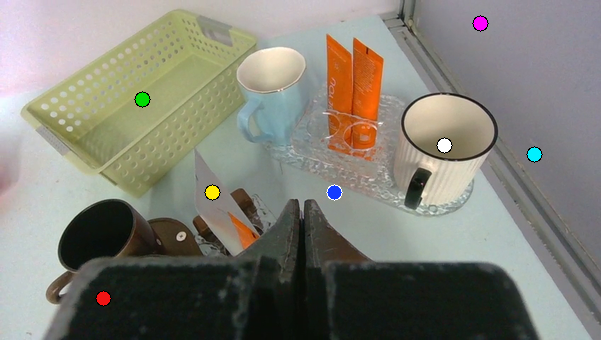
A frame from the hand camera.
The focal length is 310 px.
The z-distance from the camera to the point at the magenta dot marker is 43.7 cm.
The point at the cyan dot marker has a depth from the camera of 39.6 cm.
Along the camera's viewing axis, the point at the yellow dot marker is 20.2 cm out.
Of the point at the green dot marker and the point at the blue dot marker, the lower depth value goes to the point at the blue dot marker.
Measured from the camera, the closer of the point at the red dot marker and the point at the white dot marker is the point at the red dot marker.
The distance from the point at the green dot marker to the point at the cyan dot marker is 60.6 cm.
